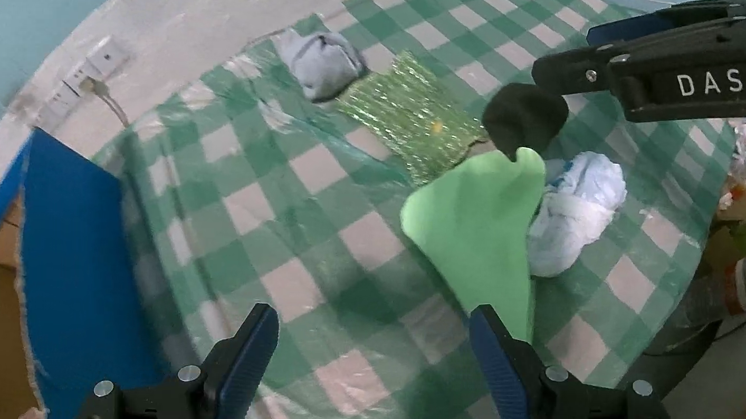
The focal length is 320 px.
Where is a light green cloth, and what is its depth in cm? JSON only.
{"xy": [468, 220], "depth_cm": 19.2}
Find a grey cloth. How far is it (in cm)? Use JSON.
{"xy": [325, 63], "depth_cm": 21.8}
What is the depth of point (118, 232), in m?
0.213
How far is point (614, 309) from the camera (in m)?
0.160
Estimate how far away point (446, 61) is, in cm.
26.5
